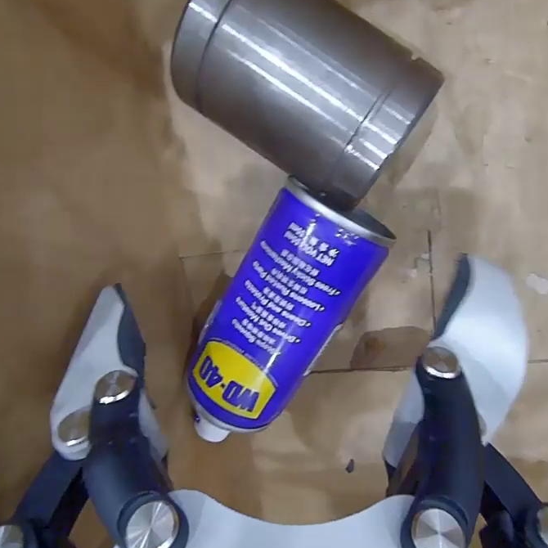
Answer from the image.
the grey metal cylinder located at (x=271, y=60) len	6.7cm.
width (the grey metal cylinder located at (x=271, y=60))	4.7cm.
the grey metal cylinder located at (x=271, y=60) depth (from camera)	10.2cm.
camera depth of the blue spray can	12.0cm.
